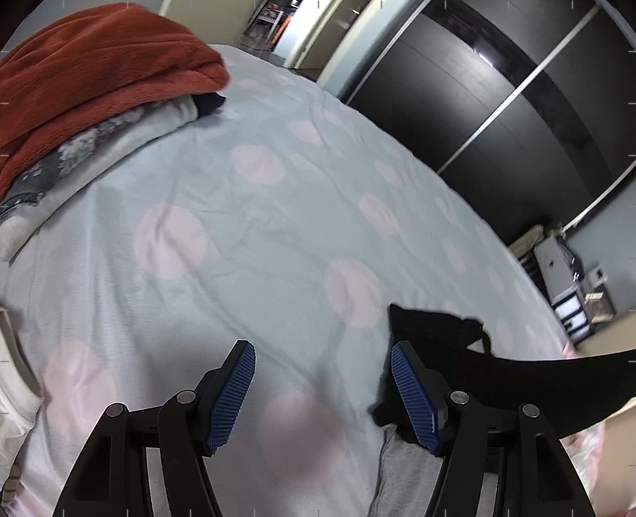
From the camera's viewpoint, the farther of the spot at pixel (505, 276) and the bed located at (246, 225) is the spot at pixel (505, 276).
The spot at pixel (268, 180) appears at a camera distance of 28.4 centimeters.
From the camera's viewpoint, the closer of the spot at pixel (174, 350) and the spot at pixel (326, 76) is the spot at pixel (174, 350).
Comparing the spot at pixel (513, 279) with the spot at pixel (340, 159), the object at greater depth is the spot at pixel (513, 279).
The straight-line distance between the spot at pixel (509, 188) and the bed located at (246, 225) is 149.7 centimeters.
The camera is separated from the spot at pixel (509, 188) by 116.1 centimeters.
